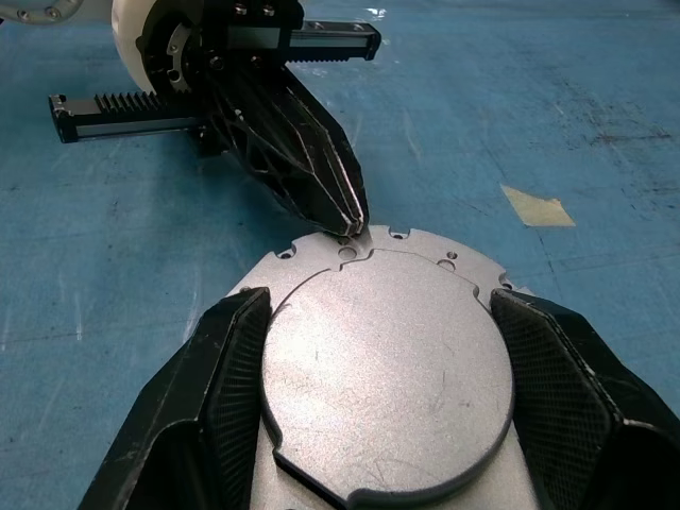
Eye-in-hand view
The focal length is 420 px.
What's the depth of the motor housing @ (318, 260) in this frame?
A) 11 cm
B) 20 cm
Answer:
A
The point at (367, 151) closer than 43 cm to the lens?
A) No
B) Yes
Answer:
B
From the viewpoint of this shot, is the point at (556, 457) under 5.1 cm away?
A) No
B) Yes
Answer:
A
